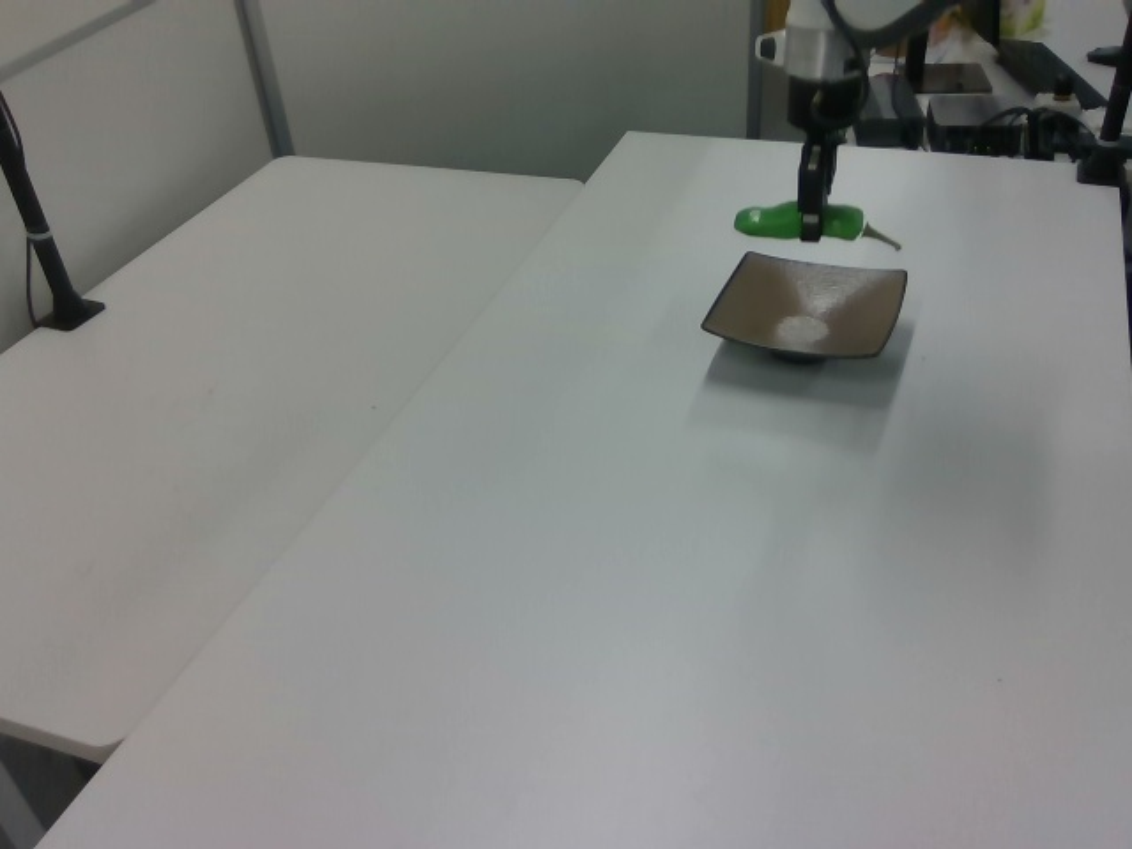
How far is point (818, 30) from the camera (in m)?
1.081
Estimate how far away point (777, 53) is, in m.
1.143
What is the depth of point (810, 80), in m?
1.118
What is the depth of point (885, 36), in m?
0.965
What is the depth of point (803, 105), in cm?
112.9
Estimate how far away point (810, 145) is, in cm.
114.4
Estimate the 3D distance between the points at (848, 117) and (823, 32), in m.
0.097
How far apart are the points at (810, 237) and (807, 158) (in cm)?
9.5
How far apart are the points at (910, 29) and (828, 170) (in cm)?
22.4
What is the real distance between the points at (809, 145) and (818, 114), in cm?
3.4
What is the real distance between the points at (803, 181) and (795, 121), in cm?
6.5
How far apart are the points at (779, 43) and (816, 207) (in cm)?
17.6
